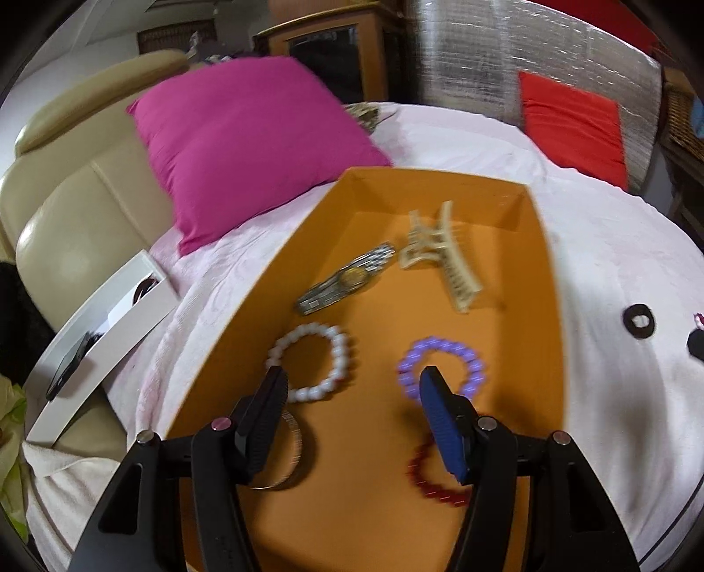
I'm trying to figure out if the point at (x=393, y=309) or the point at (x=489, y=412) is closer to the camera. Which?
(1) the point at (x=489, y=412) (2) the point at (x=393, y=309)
1
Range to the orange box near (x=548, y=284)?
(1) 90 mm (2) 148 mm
2
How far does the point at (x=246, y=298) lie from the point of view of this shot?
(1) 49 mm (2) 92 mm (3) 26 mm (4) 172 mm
4
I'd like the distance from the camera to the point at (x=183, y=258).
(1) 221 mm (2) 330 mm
2
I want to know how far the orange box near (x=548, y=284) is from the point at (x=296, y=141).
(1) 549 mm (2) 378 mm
2
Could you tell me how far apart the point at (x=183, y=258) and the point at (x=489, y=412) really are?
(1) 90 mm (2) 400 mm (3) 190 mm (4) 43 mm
2
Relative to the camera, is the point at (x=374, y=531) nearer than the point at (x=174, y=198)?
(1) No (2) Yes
2
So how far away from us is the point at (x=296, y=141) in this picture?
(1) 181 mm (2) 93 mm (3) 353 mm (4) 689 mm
3
